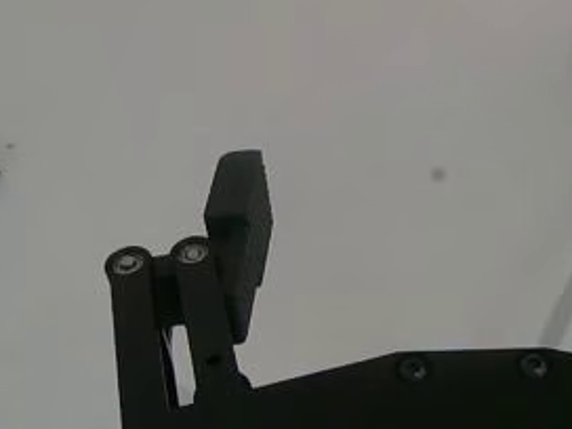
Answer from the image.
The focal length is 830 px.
Q: What depth does the camera see the spot at pixel (181, 158) at in millimeters?
A: ~351 millimetres.
Q: What's the camera's distance to the spot at pixel (566, 51) in millimeters?
A: ~304 millimetres.
Q: Estimate the camera's range to the spot at pixel (101, 299). [millimeters]
A: ~337 millimetres.
Q: please estimate depth for the spot at pixel (131, 324)
[millimeters]
A: ~147 millimetres.
